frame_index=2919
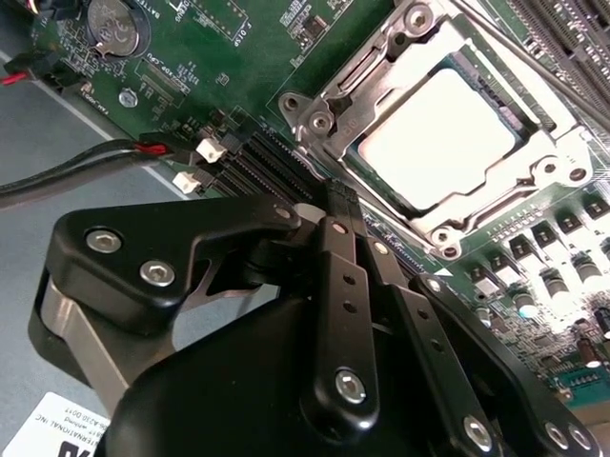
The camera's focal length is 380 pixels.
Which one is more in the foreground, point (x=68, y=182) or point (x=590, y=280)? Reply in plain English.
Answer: It's point (x=68, y=182).
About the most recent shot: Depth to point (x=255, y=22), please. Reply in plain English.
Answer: Its depth is about 13.1cm.
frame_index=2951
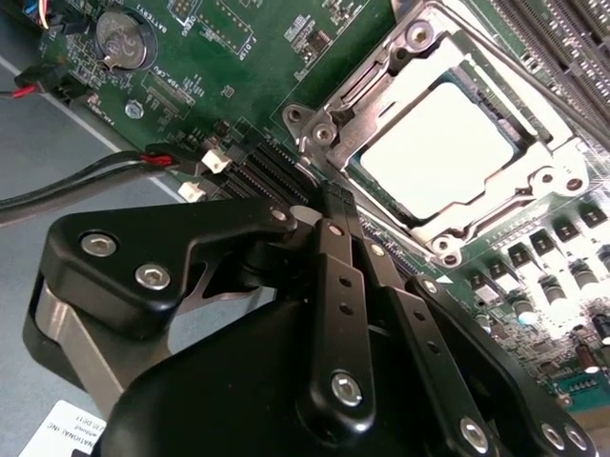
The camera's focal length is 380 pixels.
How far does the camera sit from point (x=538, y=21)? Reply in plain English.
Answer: Maybe 11.4cm.
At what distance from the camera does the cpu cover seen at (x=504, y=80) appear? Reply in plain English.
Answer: Close to 12.4cm.
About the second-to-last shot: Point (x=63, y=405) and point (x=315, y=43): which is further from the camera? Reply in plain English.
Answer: Point (x=315, y=43).
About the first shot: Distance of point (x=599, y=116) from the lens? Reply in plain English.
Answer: About 12.4cm from the camera.
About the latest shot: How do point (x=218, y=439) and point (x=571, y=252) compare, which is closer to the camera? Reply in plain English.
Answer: point (x=218, y=439)
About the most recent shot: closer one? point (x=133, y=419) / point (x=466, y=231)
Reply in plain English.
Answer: Point (x=133, y=419).
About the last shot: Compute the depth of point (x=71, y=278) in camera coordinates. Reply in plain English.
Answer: Around 6.7cm.
